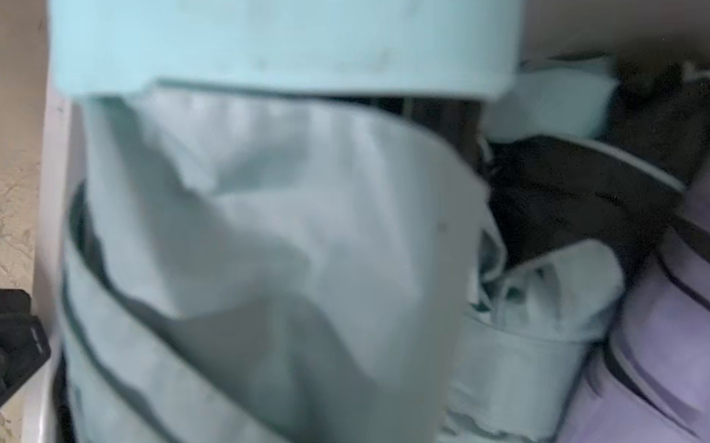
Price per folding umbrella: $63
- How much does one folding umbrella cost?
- One folding umbrella costs $63.
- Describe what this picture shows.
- It is a slightly blurry close-up of rolled or folded fabric items, which look like umbrellas, in pale teal, black and lavender, packed together in a light-coloured container.
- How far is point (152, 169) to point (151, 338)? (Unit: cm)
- Close to 1.9 cm.
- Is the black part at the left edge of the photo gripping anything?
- No, it doesn't appear to be gripping anything.
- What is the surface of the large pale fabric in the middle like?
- It is plain and creased, with soft folds.
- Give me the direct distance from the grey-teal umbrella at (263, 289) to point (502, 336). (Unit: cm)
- That's roughly 13.3 cm.
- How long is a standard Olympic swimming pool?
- 50 metres
